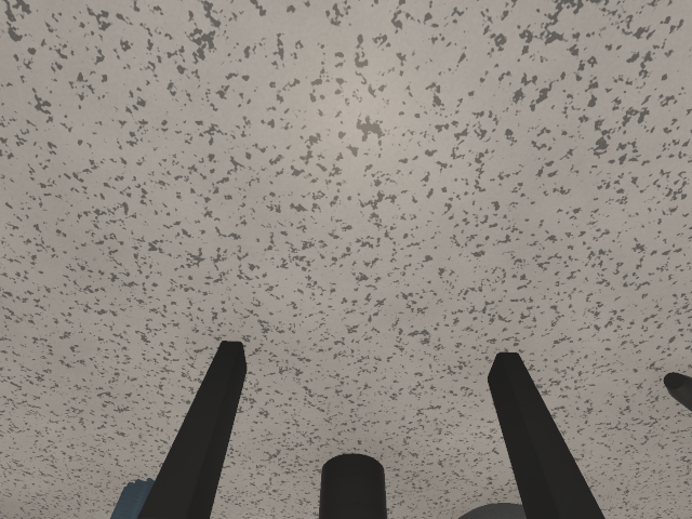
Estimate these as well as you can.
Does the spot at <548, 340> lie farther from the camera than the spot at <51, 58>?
Yes
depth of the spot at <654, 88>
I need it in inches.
3.9
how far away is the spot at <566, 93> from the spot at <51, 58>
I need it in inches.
4.9
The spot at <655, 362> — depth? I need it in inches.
6.0
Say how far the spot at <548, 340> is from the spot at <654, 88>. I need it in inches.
3.4
